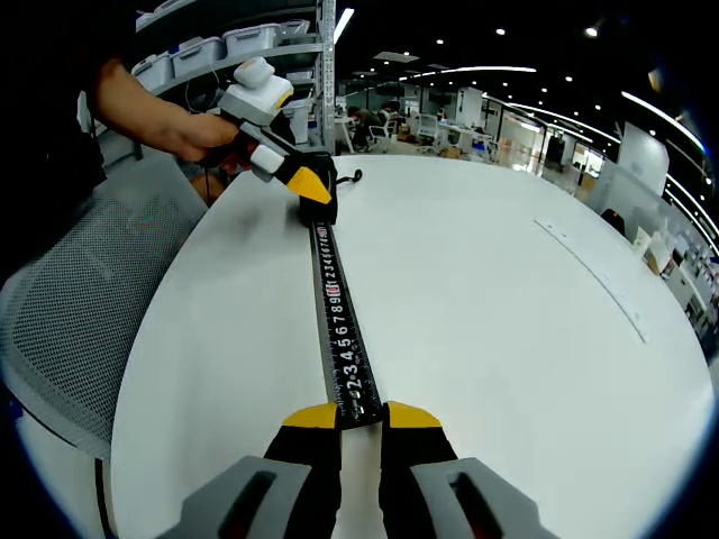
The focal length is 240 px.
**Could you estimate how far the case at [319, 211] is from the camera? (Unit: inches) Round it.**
10 inches

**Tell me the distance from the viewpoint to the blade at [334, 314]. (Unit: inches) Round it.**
6 inches

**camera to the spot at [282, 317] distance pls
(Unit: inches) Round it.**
7 inches

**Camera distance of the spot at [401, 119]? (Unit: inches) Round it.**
169 inches

